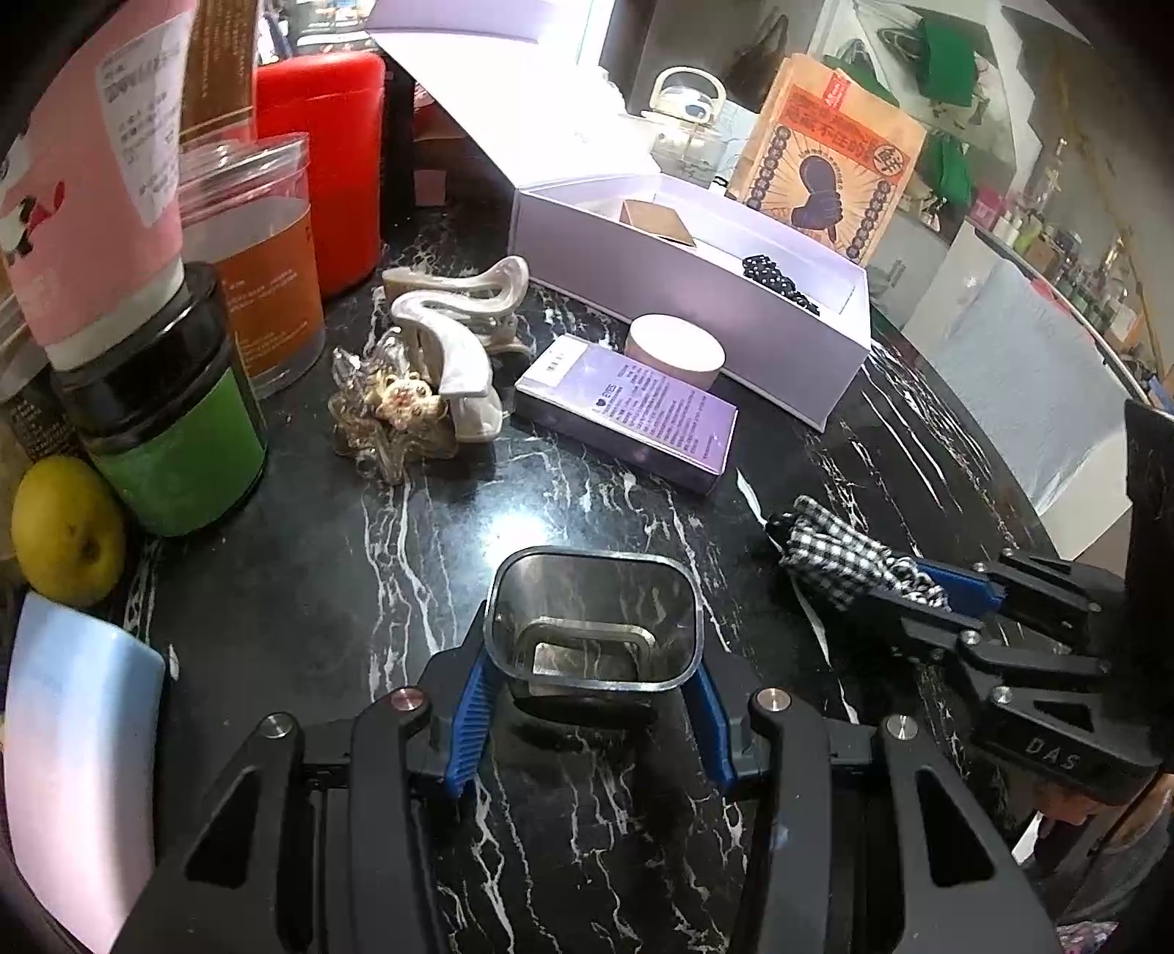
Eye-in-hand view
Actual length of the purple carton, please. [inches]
Around 3.5 inches long.
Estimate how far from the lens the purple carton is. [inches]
Depth: 7.2 inches.
